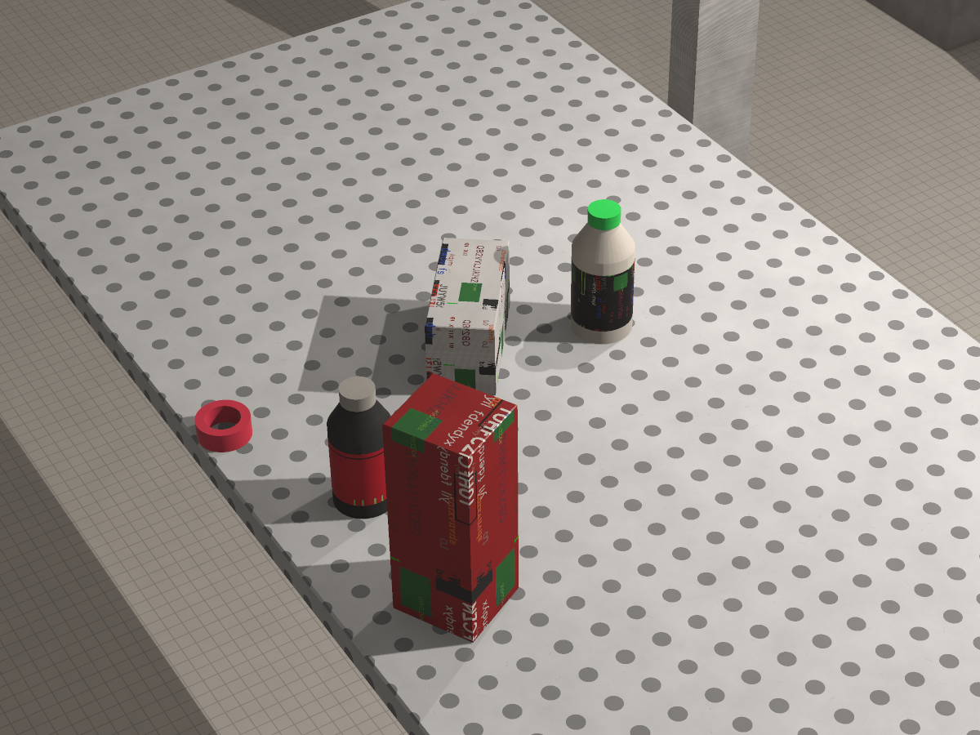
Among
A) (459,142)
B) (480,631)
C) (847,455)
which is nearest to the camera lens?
(480,631)

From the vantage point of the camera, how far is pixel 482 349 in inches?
72.95

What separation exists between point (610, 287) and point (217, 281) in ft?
1.292

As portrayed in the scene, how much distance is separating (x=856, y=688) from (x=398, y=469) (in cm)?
39.1

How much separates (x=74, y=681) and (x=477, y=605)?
3.773 ft

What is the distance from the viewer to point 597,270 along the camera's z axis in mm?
1888

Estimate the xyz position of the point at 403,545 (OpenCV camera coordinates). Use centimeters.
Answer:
(-6.7, 13.8, 162.5)

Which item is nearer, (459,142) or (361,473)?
(361,473)

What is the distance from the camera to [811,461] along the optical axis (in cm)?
181.1

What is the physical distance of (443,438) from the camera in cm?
154.3

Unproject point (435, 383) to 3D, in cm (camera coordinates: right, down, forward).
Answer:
(-4.1, 1.2, 159.3)

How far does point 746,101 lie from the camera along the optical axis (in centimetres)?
324.1

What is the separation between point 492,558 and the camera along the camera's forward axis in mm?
1627

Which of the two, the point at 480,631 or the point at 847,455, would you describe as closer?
the point at 480,631

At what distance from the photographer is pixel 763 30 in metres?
3.874

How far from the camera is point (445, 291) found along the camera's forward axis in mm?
1882

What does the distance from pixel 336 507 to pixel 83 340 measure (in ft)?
4.910
